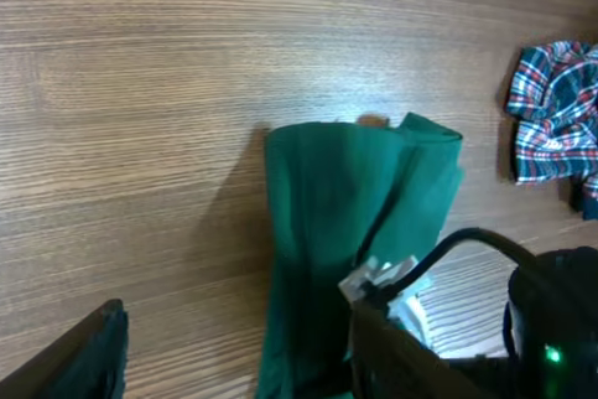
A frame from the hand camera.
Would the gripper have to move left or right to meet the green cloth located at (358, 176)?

Right

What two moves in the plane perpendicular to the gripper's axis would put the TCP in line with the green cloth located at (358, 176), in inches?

Right 3.5 inches, down 2.4 inches

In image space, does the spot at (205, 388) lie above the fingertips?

No

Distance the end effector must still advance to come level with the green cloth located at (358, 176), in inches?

8.0 inches

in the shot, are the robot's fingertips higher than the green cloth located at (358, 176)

No

